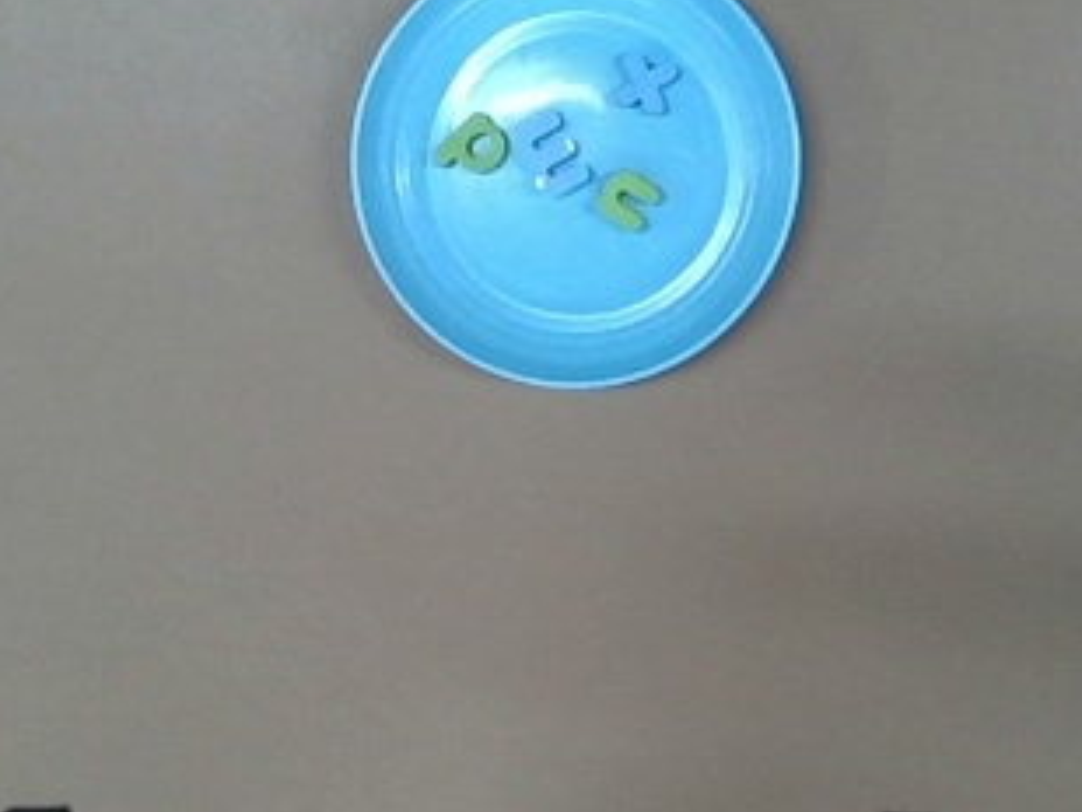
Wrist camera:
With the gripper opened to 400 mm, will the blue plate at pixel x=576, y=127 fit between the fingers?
Yes

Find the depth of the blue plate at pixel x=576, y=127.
The camera is 613 mm from the blue plate at pixel x=576, y=127.

